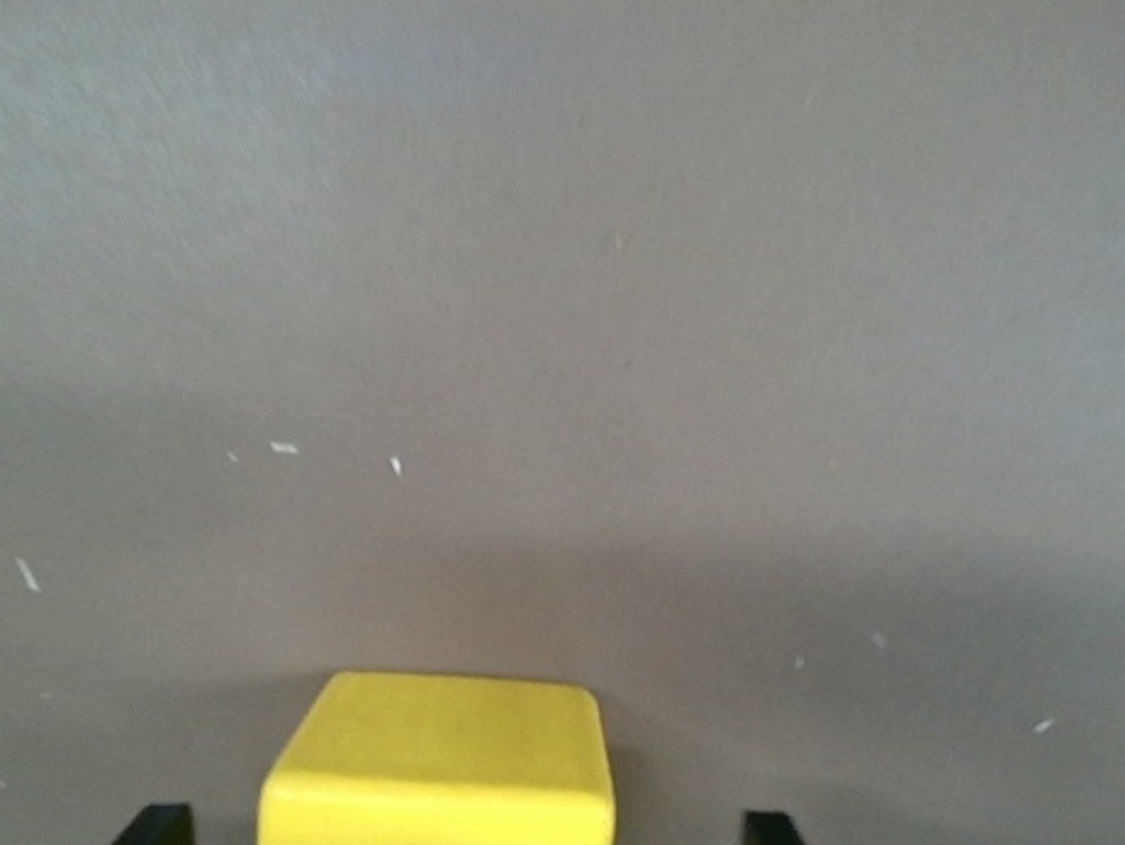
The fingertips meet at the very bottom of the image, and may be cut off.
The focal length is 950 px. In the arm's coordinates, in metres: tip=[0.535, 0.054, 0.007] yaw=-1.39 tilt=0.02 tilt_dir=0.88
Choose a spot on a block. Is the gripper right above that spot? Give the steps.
Block: pixel (437, 843)
Where the gripper would land: (477, 836)
Offset right in the picture ~ -0.003 m
Offset up in the picture ~ 0.015 m
Picture right, in the arm's axes = (cos(yaw), sin(yaw)) = (cos(-1.39), sin(-1.39)) = (0.180, -0.984)
Picture up, in the arm's axes = (-sin(yaw), cos(yaw)) = (0.984, 0.180)
Move = offset right * picture right + offset up * picture up = -0.003 * (0.180, -0.984) + 0.015 * (0.984, 0.180) = (0.014, 0.006) m
New position = tip + move = (0.535, 0.054) + (0.014, 0.006) = (0.549, 0.060) m
Length of the move = sqrt(0.014**2 + 0.006**2) = 0.015 m
Lined up (within 0.02 m)? 0.015 < 0.02, so yes
